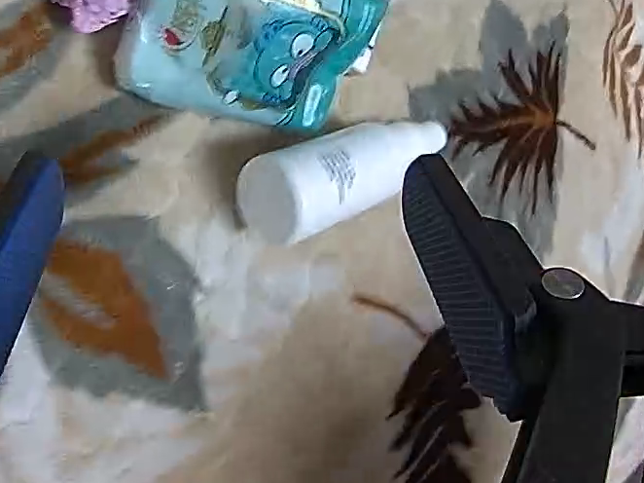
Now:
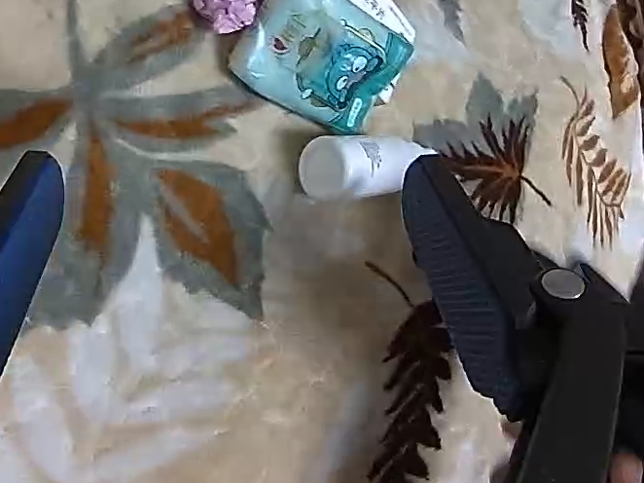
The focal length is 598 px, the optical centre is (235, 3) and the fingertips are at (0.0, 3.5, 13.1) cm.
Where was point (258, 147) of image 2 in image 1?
[174, 178]
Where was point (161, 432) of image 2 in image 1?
out of view
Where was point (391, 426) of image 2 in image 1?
out of view
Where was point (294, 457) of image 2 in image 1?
out of view
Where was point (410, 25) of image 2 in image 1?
out of view
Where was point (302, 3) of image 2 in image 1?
out of view
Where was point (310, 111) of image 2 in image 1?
[245, 115]
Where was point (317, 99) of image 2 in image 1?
[249, 101]
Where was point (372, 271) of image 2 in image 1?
[363, 306]
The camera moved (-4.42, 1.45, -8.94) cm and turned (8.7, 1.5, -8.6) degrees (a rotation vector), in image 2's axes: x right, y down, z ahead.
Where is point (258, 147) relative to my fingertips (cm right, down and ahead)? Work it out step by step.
Same point in image 1: (174, 178)
Lens distortion: small
Corrected for the turn = (174, 178) rotated by (-8.7, -1.5, 8.6) degrees = (120, 269)
Parallax in x = 120 - 258 = -138 px
Pixels from centre = 120 - 235 = -115 px
Depth = (focal length · move right - pixels from centre · move ahead) / parallax = (598 · (-4.42) - (-115) · (-8.94)) / (-138) = (-2643.16 - 1028.1) / (-138) = -3671.26 / (-138) = 26.6 cm
Right of the camera = (x - centre x) · depth / focal length = (258 - 235) · 26.6 / 598 = 1.0 cm
Down from the camera = (y - centre y) · depth / focal length = (147 - 3) · 26.6 / 598 = 6.4 cm
From the fingertips = (right, down, depth) - fingertips = (1.0, 6.4, 26.6) - (0.0, 3.5, 13.1) = (1.0, 2.9, 13.5) cm
Would closing now pinch that exact spot? no
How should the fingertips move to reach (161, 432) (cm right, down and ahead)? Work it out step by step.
Same point in image 1: out of view, so can't triangulate
Estimated depth ≈ 17.6 cm
Right of the camera ≈ -2.7 cm
Down from the camera ≈ 15.7 cm
From the fingertips = (right, down, depth) - fingertips = (-2.7, 15.7, 17.6) - (0.0, 3.5, 13.1) = (-2.7, 12.2, 4.5) cm
Would closing now pinch that exact spot? no
